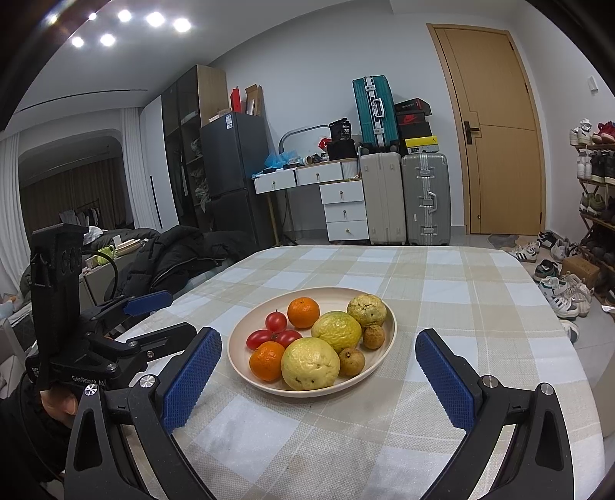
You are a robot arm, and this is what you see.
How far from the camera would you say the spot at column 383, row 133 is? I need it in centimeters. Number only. 162.7
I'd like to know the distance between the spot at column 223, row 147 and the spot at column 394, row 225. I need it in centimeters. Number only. 180.7
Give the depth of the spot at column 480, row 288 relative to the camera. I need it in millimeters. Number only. 324
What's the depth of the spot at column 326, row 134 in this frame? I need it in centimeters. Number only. 204.4
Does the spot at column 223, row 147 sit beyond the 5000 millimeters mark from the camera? No
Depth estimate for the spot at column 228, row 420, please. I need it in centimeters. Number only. 18.3
